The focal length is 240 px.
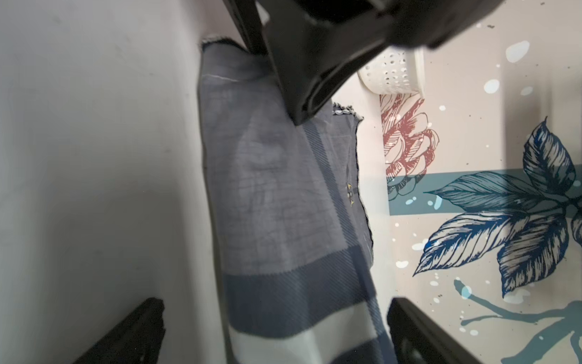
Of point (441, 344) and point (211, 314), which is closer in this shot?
point (441, 344)

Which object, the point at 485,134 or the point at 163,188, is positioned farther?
the point at 485,134

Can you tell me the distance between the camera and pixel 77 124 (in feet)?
0.228

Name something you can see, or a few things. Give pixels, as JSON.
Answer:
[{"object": "striped cloth", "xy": [283, 221]}]

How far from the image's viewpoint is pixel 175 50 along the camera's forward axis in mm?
99

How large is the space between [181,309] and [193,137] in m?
0.072

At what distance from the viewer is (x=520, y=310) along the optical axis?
52.4 cm

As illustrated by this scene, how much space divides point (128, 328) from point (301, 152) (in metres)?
0.093

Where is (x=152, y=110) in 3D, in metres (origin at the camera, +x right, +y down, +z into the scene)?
(-0.056, -0.027, 0.090)

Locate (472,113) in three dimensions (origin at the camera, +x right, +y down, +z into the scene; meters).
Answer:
(0.373, -0.134, 0.520)

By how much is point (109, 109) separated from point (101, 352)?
71mm

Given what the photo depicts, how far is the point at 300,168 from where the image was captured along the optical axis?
0.378ft

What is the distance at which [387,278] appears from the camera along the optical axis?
577 millimetres

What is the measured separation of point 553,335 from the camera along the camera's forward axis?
50.6 centimetres

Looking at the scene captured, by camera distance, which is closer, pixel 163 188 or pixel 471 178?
pixel 163 188

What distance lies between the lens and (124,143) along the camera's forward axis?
0.081 meters

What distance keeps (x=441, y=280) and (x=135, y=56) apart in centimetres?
68.1

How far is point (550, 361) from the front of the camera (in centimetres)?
51.0
